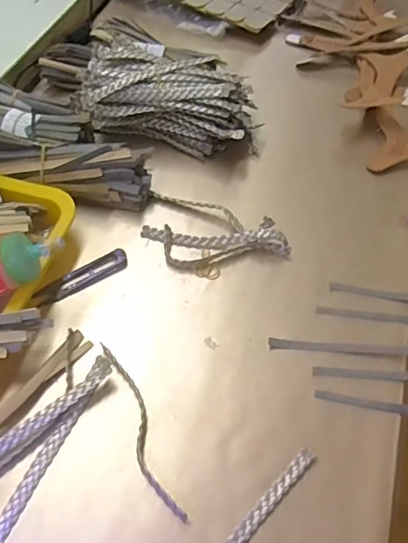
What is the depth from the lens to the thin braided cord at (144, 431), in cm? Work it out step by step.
Edge pixels: (109, 349), (170, 510)
True span across the view ≈ 14.4 cm
Span in pixels = √((170 - 109)² + (510 - 349)²) = 172 px
Focal length ≈ 510 px
Depth = focal length · true span / span in pixels = 510 · 14.4 / 172 = 42.7 cm
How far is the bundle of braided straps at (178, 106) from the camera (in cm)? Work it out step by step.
Edge pixels: (79, 92), (255, 126)
True span across the view ≈ 21.7 cm
Span in pixels = √((255 - 79)² + (126 - 92)²) = 179 px
Depth = focal length · true span / span in pixels = 510 · 21.7 / 179 = 61.8 cm
